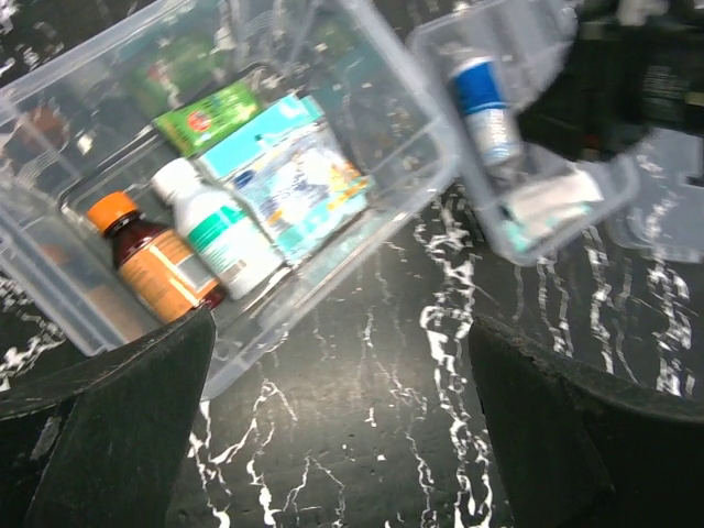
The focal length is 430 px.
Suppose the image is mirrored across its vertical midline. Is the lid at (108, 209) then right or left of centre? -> right
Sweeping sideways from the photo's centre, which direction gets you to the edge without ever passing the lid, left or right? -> right
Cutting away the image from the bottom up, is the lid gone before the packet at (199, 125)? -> yes
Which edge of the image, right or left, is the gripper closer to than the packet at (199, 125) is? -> right
